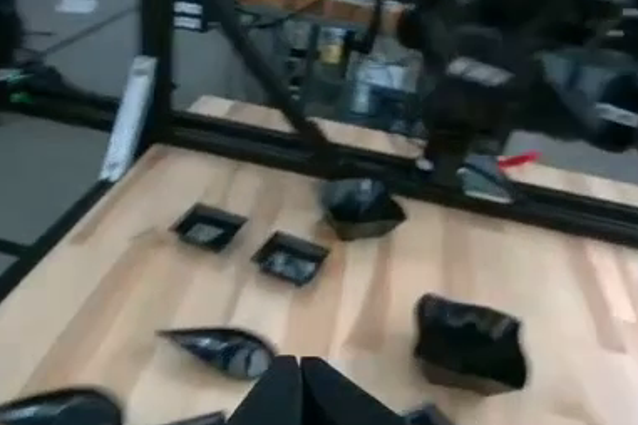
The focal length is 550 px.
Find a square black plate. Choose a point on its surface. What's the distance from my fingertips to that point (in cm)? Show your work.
Where the fingertips would meet: pixel (312, 385), depth ≈ 10.9 cm
Square black plate: pixel (288, 256), depth ≈ 53.3 cm
Ahead = object depth - fingertip depth = 53.3 - 10.9 = 42.4 cm
Right of the fingertips ≈ 1.8 cm
Down from the fingertips ≈ -5.3 cm
Distance = sqrt(ahead^2 + right^2 + down^2) = sqrt(42.4^2 + 1.8^2 + (-5.3)^2) = 42.8 cm
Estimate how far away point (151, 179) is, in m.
0.63
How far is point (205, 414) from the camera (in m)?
0.39
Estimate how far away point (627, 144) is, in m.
0.45
